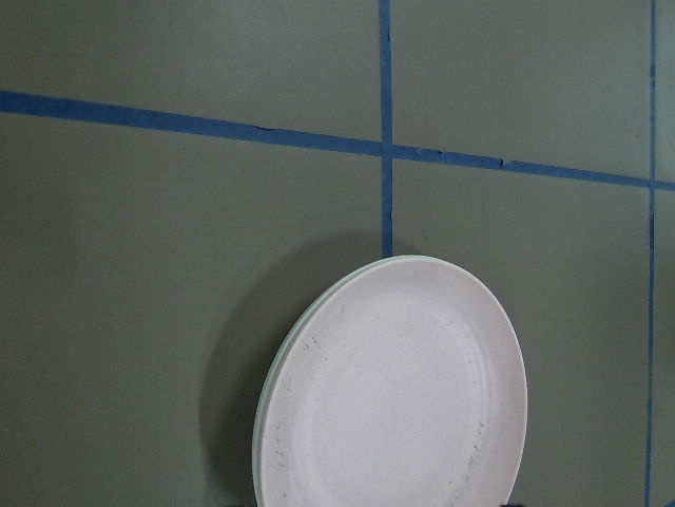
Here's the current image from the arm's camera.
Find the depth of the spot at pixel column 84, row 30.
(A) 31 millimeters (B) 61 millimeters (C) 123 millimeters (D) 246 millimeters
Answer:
(D) 246 millimeters
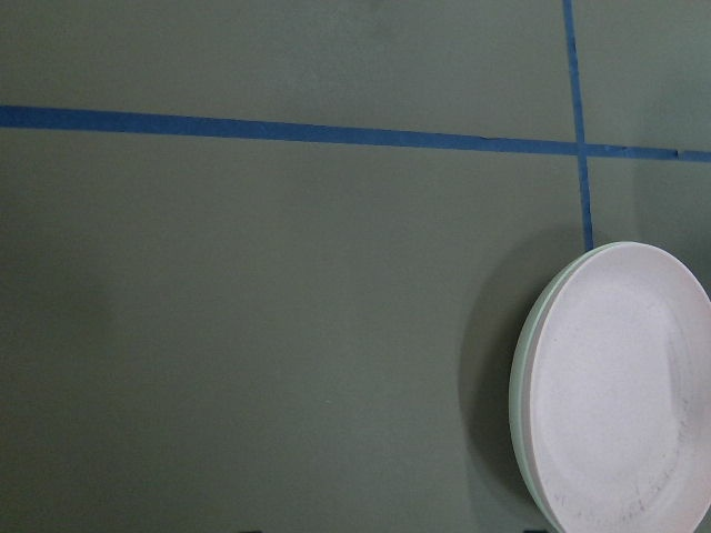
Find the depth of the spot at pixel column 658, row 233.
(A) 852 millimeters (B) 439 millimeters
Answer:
(B) 439 millimeters
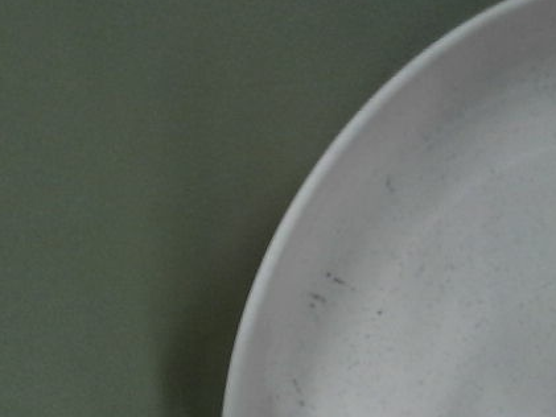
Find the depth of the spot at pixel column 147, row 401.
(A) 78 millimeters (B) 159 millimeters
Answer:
(B) 159 millimeters
